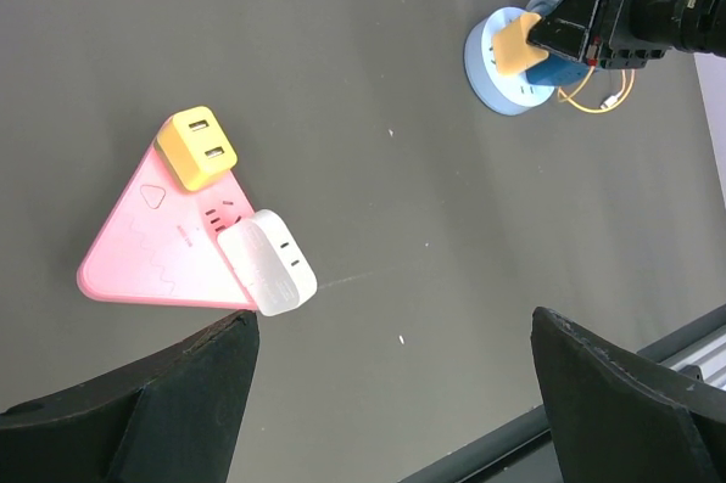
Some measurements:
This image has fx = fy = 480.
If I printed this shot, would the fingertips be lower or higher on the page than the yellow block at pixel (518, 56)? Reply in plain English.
In the shot, the fingertips appear lower than the yellow block at pixel (518, 56).
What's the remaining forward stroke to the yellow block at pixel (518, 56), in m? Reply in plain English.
Along where the gripper points, the separation between its tips and the yellow block at pixel (518, 56) is 0.343 m.
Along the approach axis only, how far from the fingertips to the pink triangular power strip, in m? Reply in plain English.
The gripper's remaining advance to be level with the pink triangular power strip is 0.111 m.
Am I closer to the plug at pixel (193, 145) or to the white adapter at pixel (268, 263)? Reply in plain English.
Out of the plug at pixel (193, 145) and the white adapter at pixel (268, 263), the TCP is closer to the white adapter.
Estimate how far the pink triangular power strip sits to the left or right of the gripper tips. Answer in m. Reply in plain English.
To be in line with the pink triangular power strip, the fingertips should slide 0.150 m left.
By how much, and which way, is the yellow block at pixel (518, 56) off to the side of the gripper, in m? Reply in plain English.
Compared with the fingertips, the yellow block at pixel (518, 56) sits off to the side by 0.114 m right.
